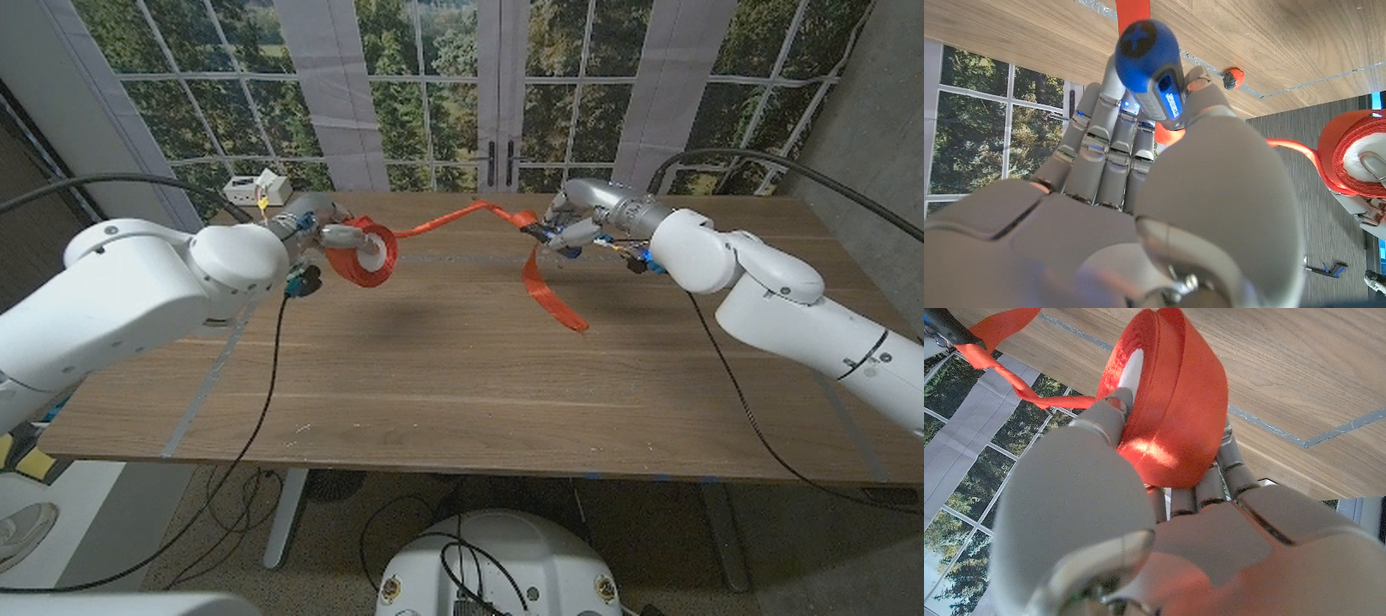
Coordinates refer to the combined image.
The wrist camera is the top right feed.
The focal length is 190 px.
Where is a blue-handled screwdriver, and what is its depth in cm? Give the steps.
Position in the image: (1151, 63)
Edge pixels: (1118, 76), (1181, 66)
Apparent size = √((1181 − 1118)² + (76 − 66)²) = 64 px
Actual size ≈ 3.0 cm
Distance from the camera = focal length × actual size / apparent size = 190 × 3.0 / 64 = 8.9 cm
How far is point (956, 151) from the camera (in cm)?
37.6
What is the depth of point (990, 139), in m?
0.407
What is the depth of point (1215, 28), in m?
0.323
